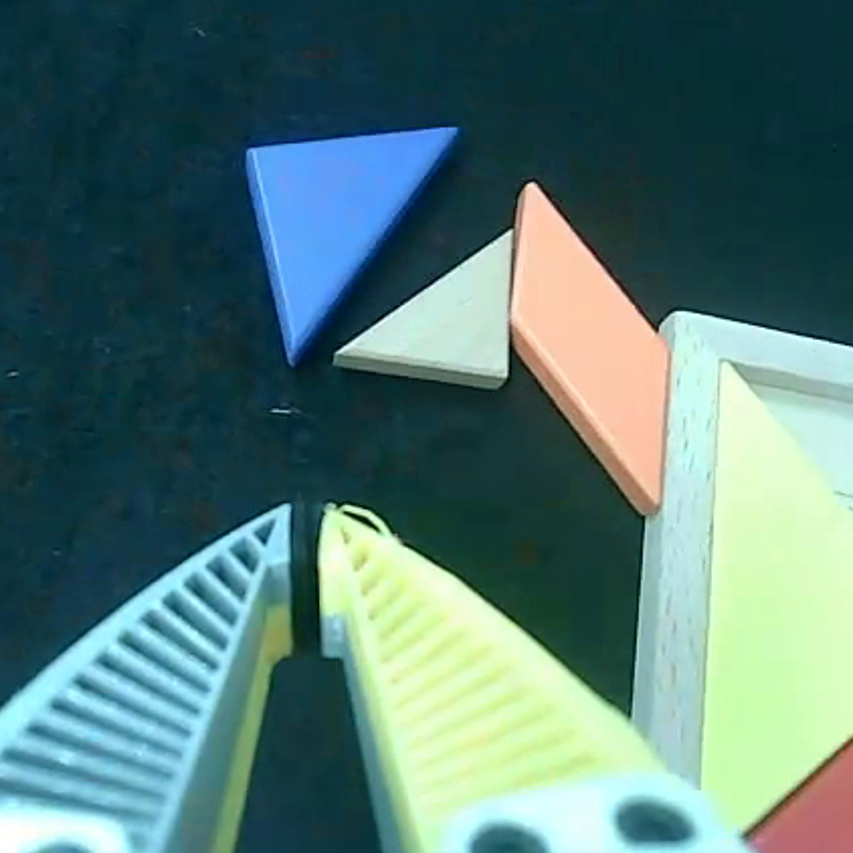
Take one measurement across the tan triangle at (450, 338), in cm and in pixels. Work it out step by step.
Real size ≈ 2.3 cm
Edges: (420, 294), (485, 387)
Size in pixels = √((485 - 420)² + (387 - 294)²) = 113 px
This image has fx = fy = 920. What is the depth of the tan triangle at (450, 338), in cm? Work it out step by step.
Distance from the camera = focal length × real size / size in pixels = 920 × 2.3 / 113 = 18.7 cm
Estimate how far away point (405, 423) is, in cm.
18.6
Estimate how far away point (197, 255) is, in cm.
19.2
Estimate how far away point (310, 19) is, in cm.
21.6
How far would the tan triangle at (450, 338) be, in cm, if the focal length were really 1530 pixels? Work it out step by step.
Distance from the camera = focal length × real size / size in pixels = 1530 × 2.3 / 113 = 31.1 cm
